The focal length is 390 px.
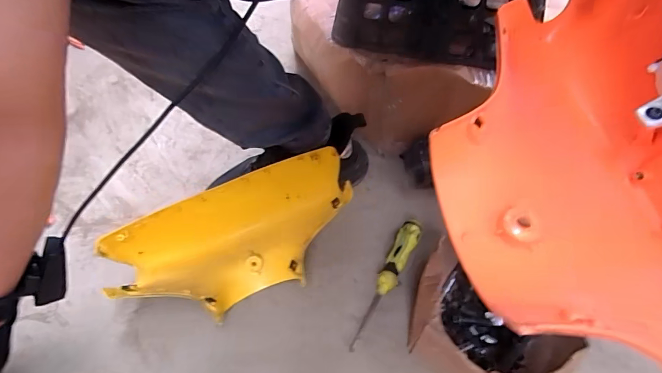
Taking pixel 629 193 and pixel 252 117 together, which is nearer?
pixel 629 193

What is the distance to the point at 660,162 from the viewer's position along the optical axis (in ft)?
0.787

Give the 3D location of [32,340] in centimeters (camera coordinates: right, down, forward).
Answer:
(-37.4, 19.3, 48.8)

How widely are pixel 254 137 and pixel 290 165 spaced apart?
0.192 feet

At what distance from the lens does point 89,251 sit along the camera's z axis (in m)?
0.565

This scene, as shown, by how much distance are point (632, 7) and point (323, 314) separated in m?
0.436

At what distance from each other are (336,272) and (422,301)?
0.450ft

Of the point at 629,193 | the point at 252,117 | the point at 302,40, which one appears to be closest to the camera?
the point at 629,193

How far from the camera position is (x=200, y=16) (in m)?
0.343

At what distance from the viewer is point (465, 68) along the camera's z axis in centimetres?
56.0

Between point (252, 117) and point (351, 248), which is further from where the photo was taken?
point (351, 248)

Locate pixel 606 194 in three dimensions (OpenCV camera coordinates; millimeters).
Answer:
(189, 5, 266)

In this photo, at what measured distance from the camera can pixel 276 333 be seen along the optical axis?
1.633 ft

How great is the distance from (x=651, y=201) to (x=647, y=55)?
0.090 m

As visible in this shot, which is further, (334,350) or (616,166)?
(334,350)

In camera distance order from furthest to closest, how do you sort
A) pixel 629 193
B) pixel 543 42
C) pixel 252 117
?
pixel 252 117 > pixel 543 42 > pixel 629 193

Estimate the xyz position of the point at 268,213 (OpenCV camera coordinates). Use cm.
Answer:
(-9.1, 3.9, 56.4)

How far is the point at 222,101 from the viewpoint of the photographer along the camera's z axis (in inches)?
16.92

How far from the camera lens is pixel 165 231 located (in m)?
0.506

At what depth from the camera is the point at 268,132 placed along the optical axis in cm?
49.4

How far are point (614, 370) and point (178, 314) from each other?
548mm

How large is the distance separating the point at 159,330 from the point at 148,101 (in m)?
0.467

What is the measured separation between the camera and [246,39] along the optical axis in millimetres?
395
